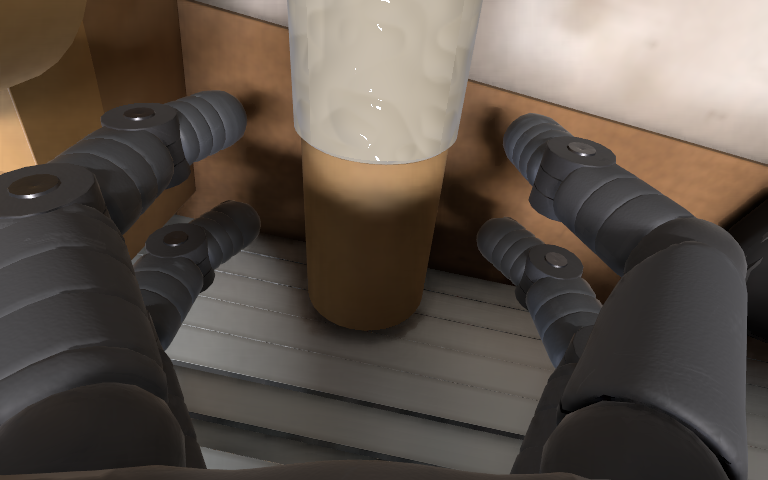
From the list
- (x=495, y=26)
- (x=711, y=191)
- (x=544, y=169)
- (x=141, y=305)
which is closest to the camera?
(x=141, y=305)

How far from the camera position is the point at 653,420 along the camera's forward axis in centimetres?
4.6

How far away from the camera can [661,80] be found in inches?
6.00

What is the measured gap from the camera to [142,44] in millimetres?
141

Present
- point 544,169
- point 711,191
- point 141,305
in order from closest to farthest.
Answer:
point 141,305 → point 544,169 → point 711,191

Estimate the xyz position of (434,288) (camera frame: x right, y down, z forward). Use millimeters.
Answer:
(25, 24, 207)

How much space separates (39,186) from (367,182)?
79mm

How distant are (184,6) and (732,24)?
0.190m

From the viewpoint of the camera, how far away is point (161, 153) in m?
0.094

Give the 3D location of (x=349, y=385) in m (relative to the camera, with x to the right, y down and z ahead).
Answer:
(-0.013, 0.055, 0.160)

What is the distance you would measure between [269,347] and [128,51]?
0.114 m

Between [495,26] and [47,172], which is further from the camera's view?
[495,26]

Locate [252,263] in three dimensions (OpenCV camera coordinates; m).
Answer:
(-0.063, 0.011, 0.202)

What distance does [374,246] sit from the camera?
0.473 feet

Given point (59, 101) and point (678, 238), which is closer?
point (678, 238)

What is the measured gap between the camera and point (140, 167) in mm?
88

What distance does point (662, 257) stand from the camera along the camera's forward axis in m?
0.070

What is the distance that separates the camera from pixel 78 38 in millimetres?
114

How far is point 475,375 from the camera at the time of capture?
17.3cm

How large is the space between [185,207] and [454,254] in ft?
0.454

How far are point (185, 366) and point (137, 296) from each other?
0.111 m

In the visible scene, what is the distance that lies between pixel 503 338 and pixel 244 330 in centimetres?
11.2
